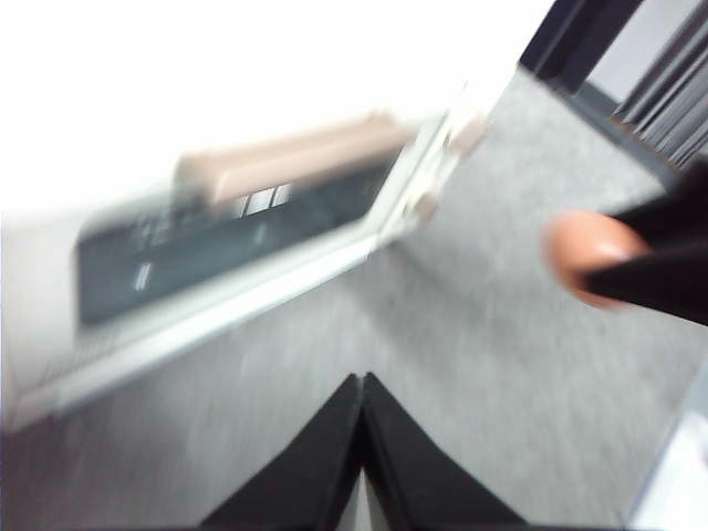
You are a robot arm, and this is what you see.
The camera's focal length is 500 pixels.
Operator: Tell me by how much point (460, 352) is farther from the camera than point (345, 44).
[A] 0.108 metres [B] 0.223 metres
Robot: [B]
Operator: From this vantage point, how far off is point (383, 104)?
[A] 0.738 metres [B] 0.463 metres [C] 0.183 metres [D] 0.291 metres
Robot: [D]
Operator: From where the camera sits, does point (248, 345) lie nearer than point (360, 97)?
[A] Yes [B] No
Robot: [B]
Operator: Taking 0.22 metres as the threshold, is point (279, 292) beyond it from the camera?
[A] Yes [B] No
Robot: [A]
